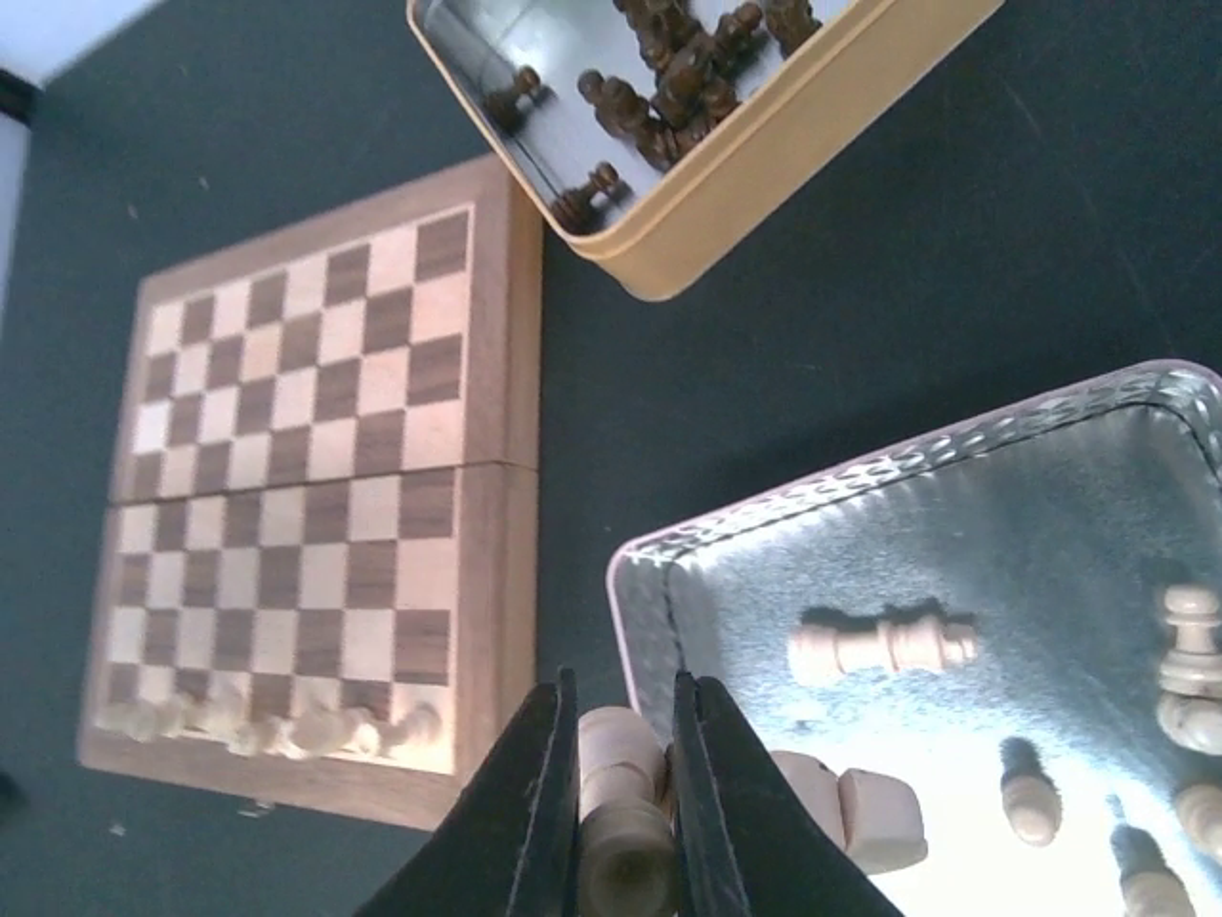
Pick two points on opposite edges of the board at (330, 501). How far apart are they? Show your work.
Real size ≈ 28.4 cm
Edge pixels: (295, 802), (367, 201)
Apparent size = √((367 − 295)² + (802 − 201)²) = 605 px
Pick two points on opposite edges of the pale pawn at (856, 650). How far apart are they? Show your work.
Real size ≈ 5.9 cm
Edge pixels: (788, 656), (977, 642)
Apparent size = √((977 − 788)² + (656 − 642)²) = 190 px
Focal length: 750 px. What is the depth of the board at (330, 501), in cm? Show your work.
Depth = focal length × real size / apparent size = 750 × 28.4 / 605 = 35.2 cm
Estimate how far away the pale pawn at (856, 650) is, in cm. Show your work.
Depth = focal length × real size / apparent size = 750 × 5.9 / 190 = 23.3 cm
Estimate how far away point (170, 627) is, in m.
0.389
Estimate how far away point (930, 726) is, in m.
0.230
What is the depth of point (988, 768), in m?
0.220
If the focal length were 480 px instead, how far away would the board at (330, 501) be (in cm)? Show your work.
Depth = focal length × real size / apparent size = 480 × 28.4 / 605 = 22.5 cm
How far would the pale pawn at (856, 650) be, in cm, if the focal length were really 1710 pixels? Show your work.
Depth = focal length × real size / apparent size = 1710 × 5.9 / 190 = 53.1 cm
